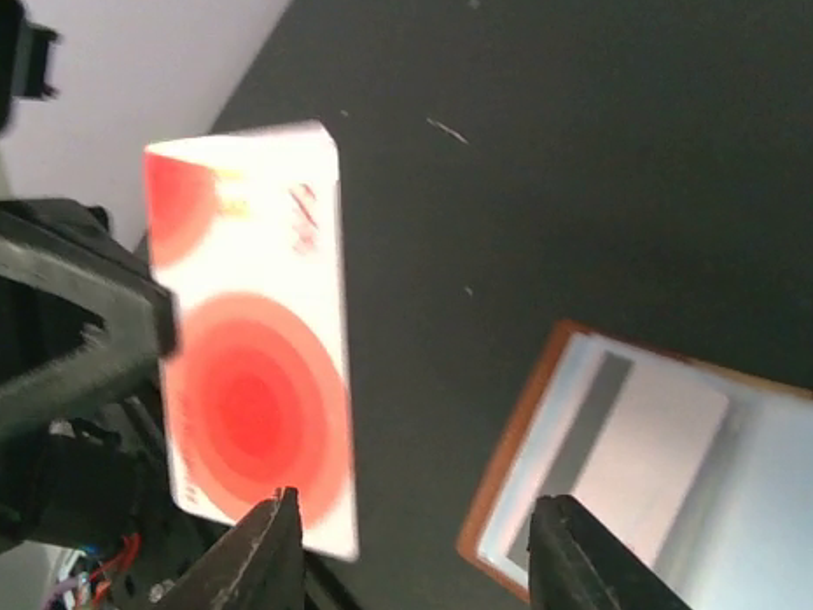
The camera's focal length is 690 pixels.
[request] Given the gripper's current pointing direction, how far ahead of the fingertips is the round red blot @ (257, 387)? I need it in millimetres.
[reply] 48 mm
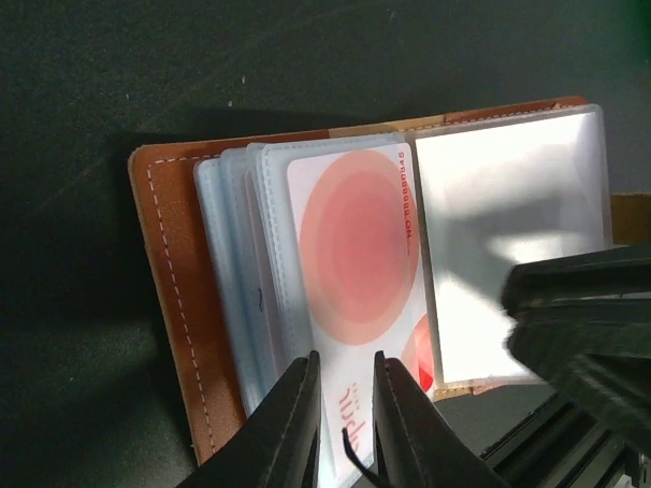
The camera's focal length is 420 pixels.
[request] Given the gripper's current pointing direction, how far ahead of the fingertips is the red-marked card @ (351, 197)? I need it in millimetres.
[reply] 32 mm
